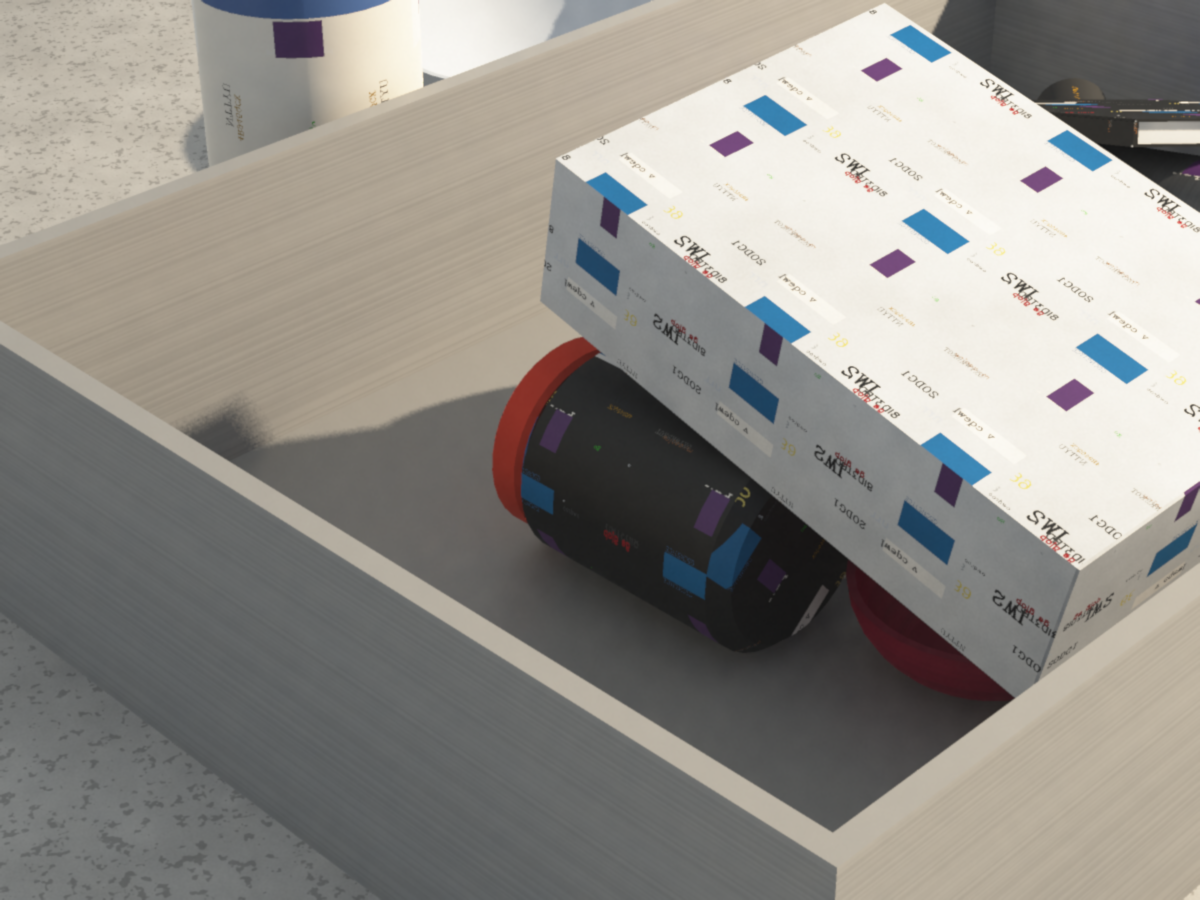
distant one of the spot at column 879, row 875, the box at column 910, row 328: the box at column 910, row 328
distant one of the jar at column 655, row 504, the spot at column 318, row 546: the jar at column 655, row 504
distant one of the spot at column 856, row 575, the spot at column 491, row 162: the spot at column 491, row 162
distant one of the spot at column 23, row 401, the spot at column 433, row 76: the spot at column 433, row 76
